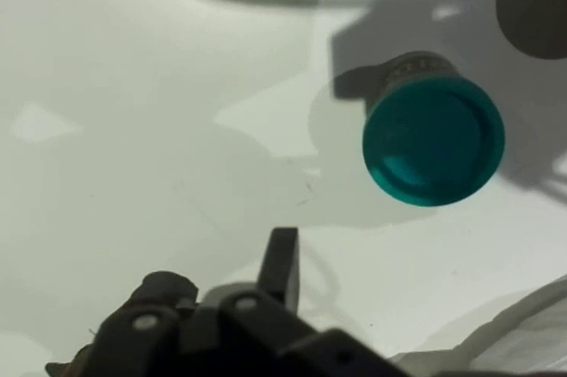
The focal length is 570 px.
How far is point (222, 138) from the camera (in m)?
0.265
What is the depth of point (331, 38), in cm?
24.0
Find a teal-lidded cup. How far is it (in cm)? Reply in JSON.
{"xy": [433, 127], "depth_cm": 20.5}
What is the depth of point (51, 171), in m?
0.277
